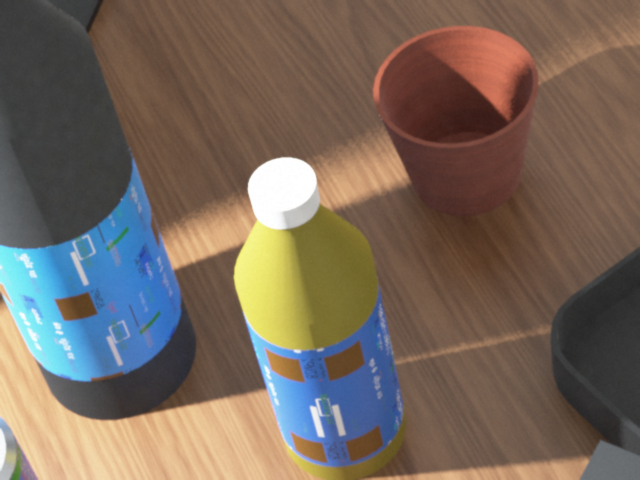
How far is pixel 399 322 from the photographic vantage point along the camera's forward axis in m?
0.954

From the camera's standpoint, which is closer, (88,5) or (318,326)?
(318,326)

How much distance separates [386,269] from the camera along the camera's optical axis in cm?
97.8

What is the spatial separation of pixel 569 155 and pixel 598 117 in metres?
0.034

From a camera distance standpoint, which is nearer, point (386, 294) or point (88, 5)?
point (386, 294)

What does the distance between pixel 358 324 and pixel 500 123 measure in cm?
25.1

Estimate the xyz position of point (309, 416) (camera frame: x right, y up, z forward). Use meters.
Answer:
(-0.005, -0.087, 0.850)

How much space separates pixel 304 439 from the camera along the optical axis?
2.860 feet

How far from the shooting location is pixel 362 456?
0.881m

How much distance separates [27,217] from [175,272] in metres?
0.206

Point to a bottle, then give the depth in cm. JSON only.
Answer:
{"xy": [319, 328], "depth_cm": 79.0}

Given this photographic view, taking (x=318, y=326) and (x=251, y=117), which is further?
(x=251, y=117)

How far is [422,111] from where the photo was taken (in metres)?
1.008

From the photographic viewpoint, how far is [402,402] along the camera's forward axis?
0.900 m

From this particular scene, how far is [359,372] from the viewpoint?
82.8cm

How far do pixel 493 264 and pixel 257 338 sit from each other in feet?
0.661

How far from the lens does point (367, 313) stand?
805mm

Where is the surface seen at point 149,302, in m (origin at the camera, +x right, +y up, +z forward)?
(-0.088, -0.032, 0.889)
